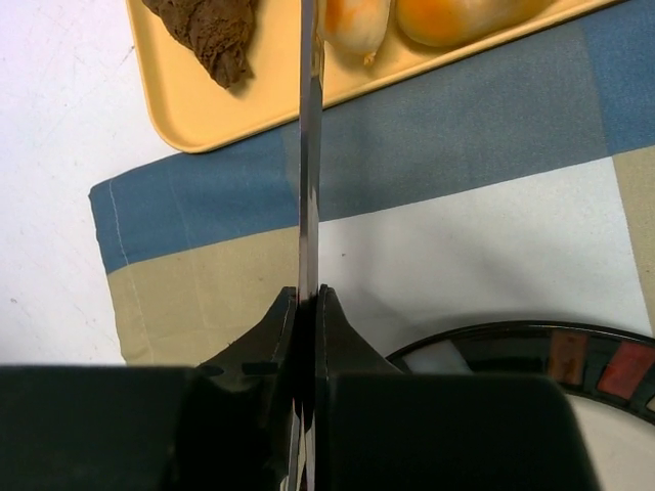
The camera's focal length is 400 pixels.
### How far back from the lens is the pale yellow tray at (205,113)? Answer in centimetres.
23.3 cm

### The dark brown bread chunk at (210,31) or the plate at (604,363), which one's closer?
The plate

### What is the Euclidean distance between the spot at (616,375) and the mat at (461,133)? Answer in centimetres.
11.6 cm

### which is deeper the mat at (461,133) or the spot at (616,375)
The mat at (461,133)

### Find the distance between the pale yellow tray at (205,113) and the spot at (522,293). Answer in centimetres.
19.5 cm

